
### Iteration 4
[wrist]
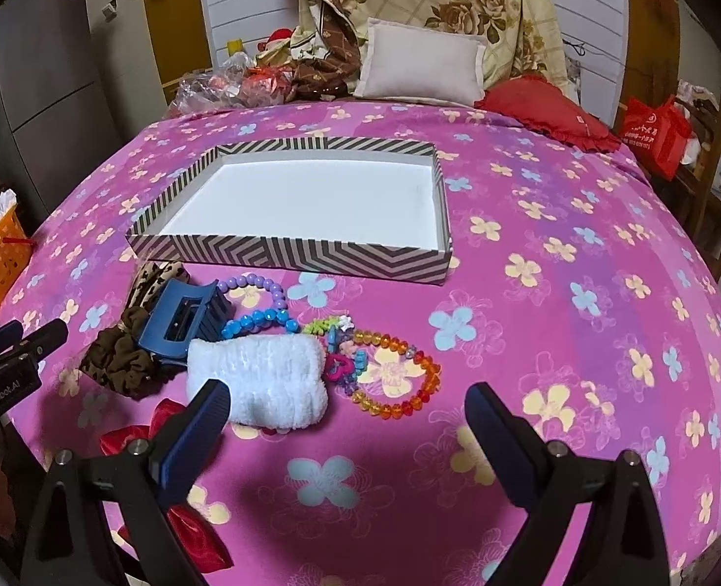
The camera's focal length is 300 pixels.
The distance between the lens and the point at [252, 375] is 14.2 cm.

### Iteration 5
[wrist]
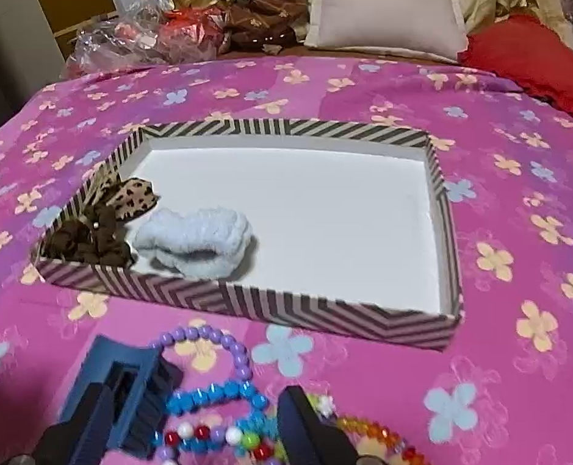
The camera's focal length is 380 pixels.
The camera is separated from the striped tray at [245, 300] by 22.9 cm.
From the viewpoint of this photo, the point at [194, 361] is 22.5 cm away.
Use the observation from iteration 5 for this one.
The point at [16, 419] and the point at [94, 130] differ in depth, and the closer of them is the point at [16, 419].

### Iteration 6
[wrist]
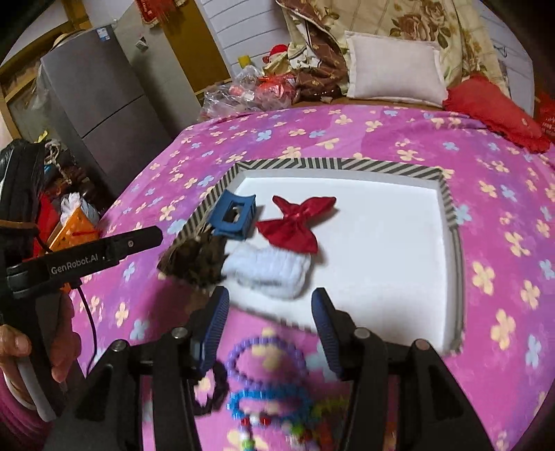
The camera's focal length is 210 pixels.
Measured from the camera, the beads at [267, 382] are 15.8 cm away.
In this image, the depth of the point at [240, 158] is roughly 45.0 cm.
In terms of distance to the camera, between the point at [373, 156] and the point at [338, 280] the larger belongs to the point at [373, 156].

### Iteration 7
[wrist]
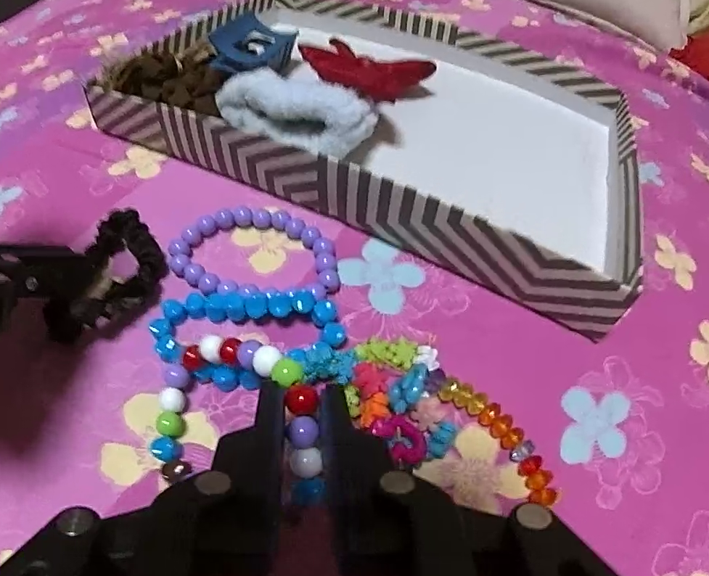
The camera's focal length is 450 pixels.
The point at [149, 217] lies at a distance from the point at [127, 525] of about 17.8 cm.

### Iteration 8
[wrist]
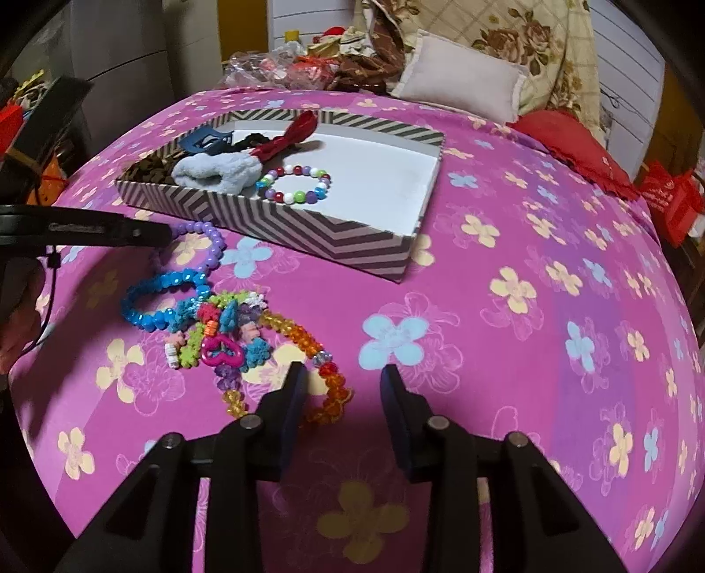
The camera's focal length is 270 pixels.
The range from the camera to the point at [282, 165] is 26.0 cm.
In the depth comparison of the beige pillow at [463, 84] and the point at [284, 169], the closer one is the point at [284, 169].
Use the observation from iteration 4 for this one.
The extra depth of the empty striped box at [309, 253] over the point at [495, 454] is 15.3 cm.
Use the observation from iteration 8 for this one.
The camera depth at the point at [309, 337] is 13.6 cm.
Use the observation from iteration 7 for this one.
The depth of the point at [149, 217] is 21.0 cm.
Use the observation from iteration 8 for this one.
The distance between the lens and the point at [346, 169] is 25.2 cm.
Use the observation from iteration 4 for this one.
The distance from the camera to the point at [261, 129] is 54.3 cm.
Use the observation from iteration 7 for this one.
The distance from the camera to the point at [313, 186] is 20.1 cm.
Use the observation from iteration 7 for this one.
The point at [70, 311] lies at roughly 15.3 cm from the camera.
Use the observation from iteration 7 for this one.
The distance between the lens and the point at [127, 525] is 6.5 cm.
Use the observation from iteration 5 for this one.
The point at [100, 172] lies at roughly 35.5 cm from the camera.
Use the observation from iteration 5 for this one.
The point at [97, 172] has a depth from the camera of 35.1 cm.
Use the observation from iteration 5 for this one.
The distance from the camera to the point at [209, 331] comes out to 23.6 cm.
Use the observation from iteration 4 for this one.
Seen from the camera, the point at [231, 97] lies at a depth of 78.9 cm.
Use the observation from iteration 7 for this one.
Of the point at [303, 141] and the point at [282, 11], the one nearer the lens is the point at [303, 141].
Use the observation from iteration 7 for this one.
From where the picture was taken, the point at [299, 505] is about 13.4 cm away.
